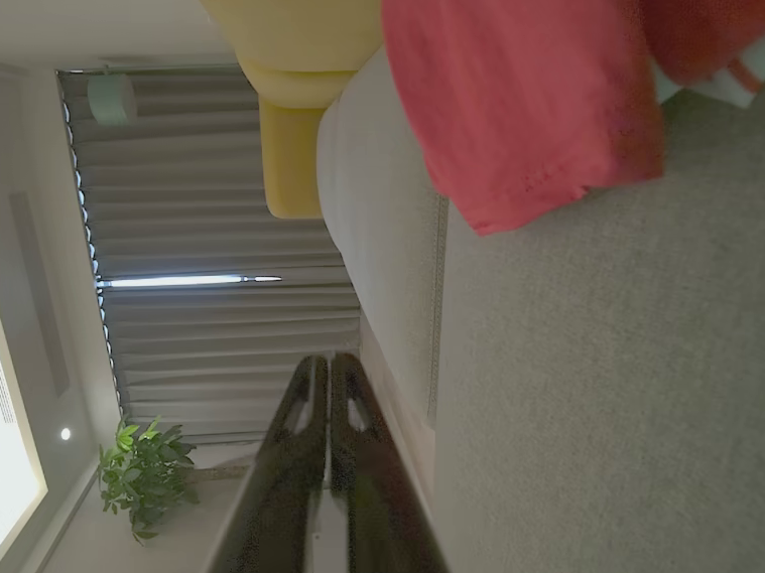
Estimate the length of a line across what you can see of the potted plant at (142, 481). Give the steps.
Physical span ≈ 57.3 cm
Edges: (99, 485), (186, 478)
Apparent span = √((186 − 99)² + (485 − 478)²) = 87 px
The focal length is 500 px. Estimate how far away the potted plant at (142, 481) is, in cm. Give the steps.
Depth = focal length × physical span ÷ apparent span = 500 × 57.3 ÷ 87 = 329.3 cm
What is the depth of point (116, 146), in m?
3.424
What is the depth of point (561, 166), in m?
0.164
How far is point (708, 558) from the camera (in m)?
0.137
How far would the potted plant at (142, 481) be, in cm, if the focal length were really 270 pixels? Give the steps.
Depth = focal length × physical span ÷ apparent span = 270 × 57.3 ÷ 87 = 177.8 cm
